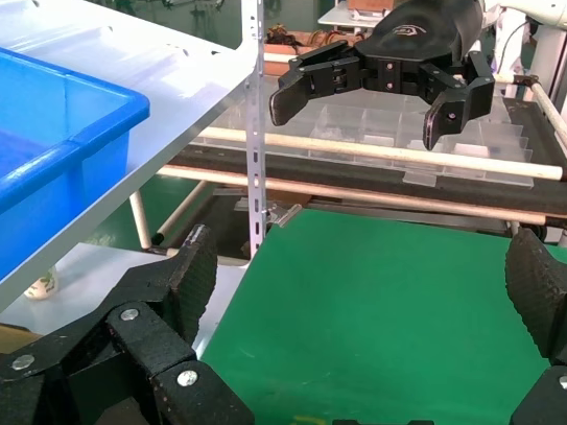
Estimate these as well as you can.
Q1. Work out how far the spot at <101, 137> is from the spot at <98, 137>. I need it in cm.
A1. 0.4 cm.

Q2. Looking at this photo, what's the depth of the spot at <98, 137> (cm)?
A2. 34.1 cm.

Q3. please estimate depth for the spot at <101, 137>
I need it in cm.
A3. 34.5 cm.

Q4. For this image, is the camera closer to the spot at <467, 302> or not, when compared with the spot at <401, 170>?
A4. Yes.

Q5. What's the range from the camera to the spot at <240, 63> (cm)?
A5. 71.0 cm.

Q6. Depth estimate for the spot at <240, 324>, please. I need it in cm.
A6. 65.4 cm.

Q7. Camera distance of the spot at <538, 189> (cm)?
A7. 92.9 cm.

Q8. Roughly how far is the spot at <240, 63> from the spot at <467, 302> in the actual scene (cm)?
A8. 51.0 cm.

